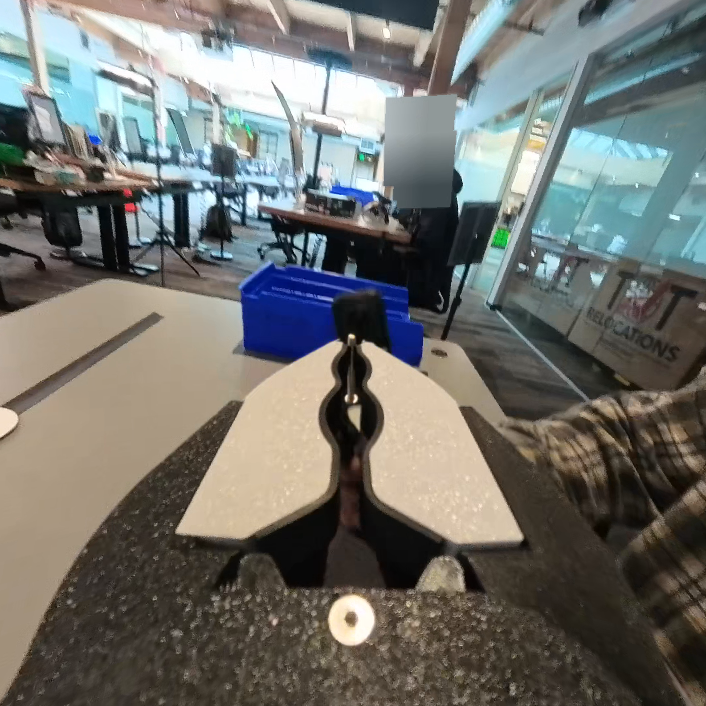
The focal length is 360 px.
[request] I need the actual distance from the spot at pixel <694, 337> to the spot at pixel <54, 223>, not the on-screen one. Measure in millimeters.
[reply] ~4419 mm.
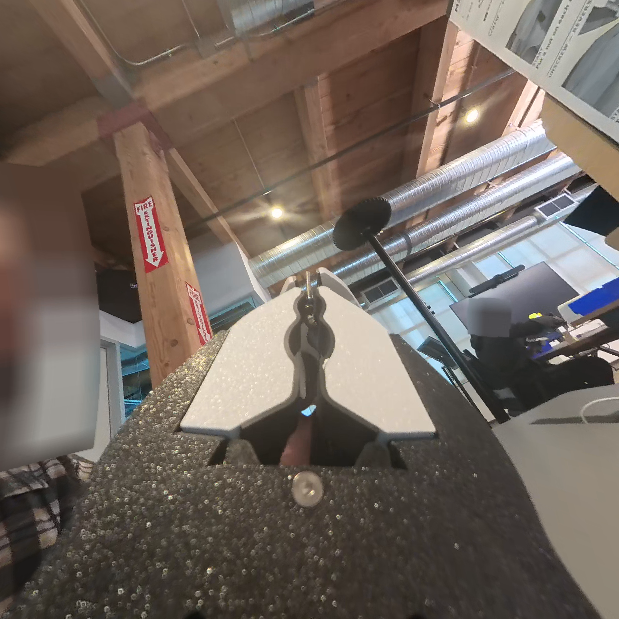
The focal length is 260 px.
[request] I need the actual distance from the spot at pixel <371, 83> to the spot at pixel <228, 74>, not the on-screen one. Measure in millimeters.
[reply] ~1538 mm.
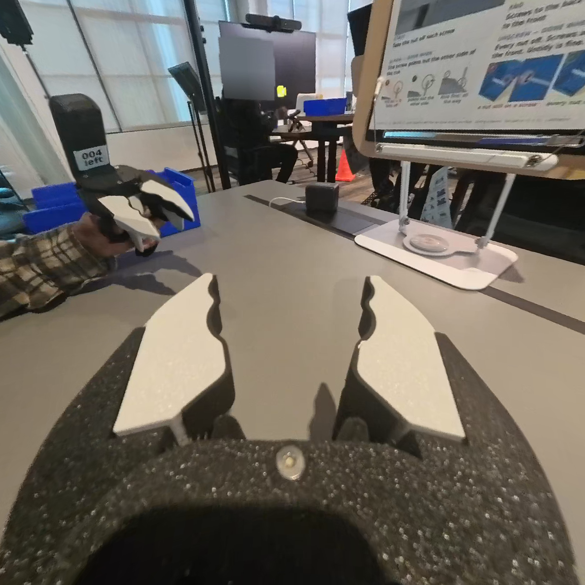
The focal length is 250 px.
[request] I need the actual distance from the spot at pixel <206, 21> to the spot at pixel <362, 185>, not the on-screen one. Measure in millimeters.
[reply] ~3730 mm.
